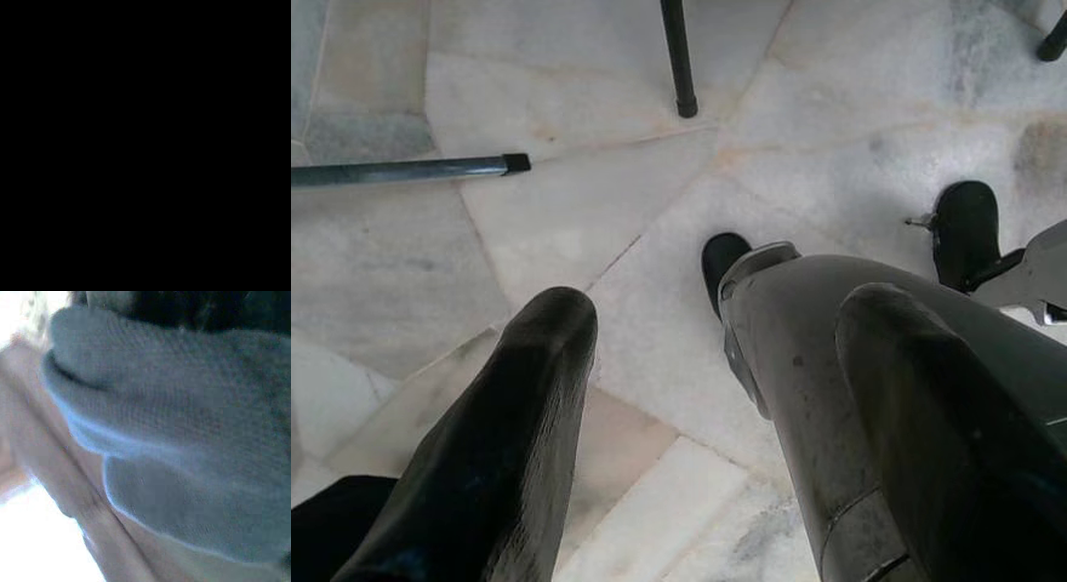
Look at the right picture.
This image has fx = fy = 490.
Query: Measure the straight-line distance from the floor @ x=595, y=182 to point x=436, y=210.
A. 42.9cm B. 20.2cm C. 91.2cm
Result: B. 20.2cm
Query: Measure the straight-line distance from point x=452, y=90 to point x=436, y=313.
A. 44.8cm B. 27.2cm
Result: B. 27.2cm
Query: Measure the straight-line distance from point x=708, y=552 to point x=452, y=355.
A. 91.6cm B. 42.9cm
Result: B. 42.9cm
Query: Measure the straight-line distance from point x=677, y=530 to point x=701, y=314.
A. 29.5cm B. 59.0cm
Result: A. 29.5cm
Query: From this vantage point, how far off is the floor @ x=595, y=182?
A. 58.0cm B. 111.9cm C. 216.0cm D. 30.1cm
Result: A. 58.0cm
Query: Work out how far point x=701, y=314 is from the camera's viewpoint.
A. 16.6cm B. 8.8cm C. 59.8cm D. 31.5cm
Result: C. 59.8cm
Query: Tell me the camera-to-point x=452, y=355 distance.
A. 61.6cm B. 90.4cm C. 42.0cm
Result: A. 61.6cm
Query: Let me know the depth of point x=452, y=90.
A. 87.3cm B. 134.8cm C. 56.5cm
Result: C. 56.5cm
